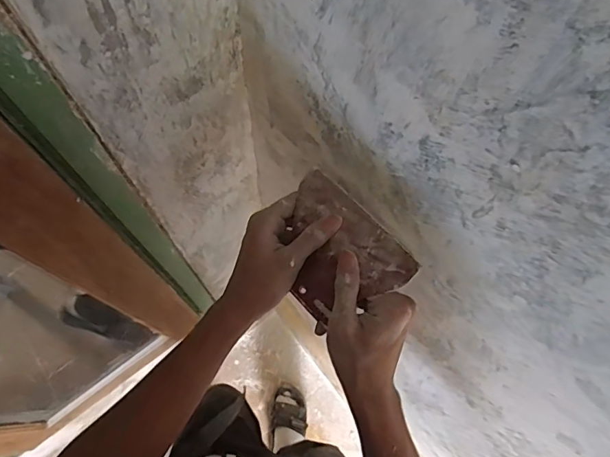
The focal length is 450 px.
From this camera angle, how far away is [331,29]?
26.3 cm

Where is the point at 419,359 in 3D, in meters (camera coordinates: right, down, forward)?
(0.130, 0.149, 0.527)

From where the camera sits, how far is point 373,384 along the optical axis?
36.6cm

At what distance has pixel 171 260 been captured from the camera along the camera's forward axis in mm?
647

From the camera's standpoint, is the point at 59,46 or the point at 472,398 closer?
the point at 59,46

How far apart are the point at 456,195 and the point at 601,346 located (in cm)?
10.7

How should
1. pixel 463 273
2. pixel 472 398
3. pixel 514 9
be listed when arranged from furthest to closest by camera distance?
pixel 472 398
pixel 463 273
pixel 514 9

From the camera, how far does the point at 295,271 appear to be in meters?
0.386

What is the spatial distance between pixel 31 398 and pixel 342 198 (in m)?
1.412

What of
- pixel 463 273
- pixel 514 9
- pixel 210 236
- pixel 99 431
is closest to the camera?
pixel 514 9

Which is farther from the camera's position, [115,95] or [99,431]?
[99,431]

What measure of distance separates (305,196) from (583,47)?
0.256 m

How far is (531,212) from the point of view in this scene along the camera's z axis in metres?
0.222

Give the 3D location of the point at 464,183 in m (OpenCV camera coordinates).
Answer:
(0.088, -0.025, 0.252)

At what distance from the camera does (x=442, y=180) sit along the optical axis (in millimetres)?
267

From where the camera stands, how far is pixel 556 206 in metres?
0.207

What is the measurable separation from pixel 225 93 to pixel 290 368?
1.157m

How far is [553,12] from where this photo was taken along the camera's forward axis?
0.154 metres

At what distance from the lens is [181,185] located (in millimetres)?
491

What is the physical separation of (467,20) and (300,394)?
134.6 cm

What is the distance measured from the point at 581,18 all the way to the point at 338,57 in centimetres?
15.0

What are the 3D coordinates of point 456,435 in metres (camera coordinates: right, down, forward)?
(0.189, 0.259, 0.582)
